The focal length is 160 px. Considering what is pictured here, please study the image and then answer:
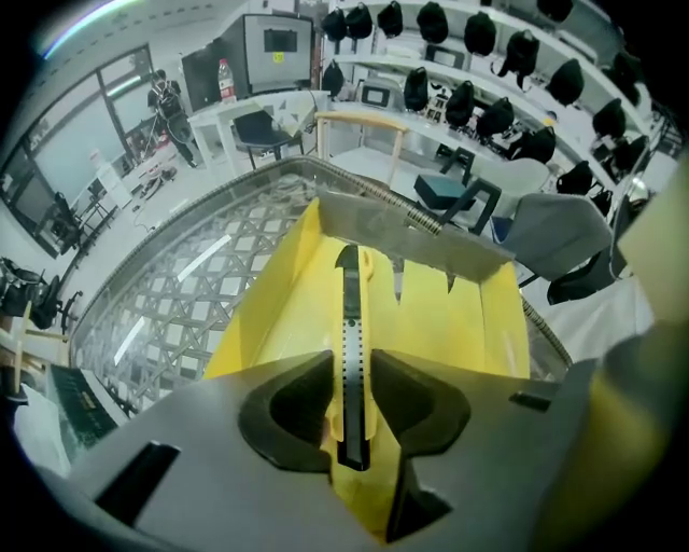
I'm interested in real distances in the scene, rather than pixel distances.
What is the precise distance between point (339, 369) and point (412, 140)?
2.073 meters

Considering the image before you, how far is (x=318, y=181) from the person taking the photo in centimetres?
25.6

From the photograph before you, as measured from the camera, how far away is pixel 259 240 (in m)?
0.181

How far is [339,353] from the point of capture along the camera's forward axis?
0.328 feet

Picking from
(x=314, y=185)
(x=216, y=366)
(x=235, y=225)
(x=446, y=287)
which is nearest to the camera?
(x=216, y=366)

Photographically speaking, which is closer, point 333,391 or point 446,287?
point 333,391

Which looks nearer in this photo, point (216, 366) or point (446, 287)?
point (216, 366)

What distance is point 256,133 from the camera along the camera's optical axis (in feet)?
3.049

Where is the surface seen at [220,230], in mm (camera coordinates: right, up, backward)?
(-172, 59, -183)

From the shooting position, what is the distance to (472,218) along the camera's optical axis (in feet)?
2.038

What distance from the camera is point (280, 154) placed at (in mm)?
1006

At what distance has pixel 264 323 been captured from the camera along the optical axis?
0.370 feet

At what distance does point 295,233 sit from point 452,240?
0.137m

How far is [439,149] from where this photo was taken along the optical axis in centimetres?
140.1

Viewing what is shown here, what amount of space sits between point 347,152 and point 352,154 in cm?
7.5

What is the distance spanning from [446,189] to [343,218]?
2.127 ft

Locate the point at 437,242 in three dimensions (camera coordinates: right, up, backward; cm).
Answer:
(8.3, 2.9, -13.7)

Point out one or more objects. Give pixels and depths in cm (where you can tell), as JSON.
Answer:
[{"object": "utility knife", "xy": [352, 313]}, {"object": "open yellow box", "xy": [452, 313], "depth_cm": 13.9}]
